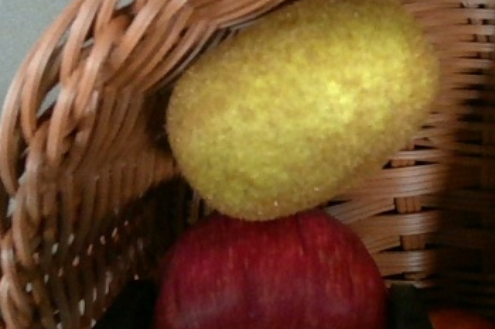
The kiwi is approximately 0.042 metres in width.
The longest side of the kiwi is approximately 0.063 metres.
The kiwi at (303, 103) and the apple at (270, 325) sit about 0.055 metres from each other.
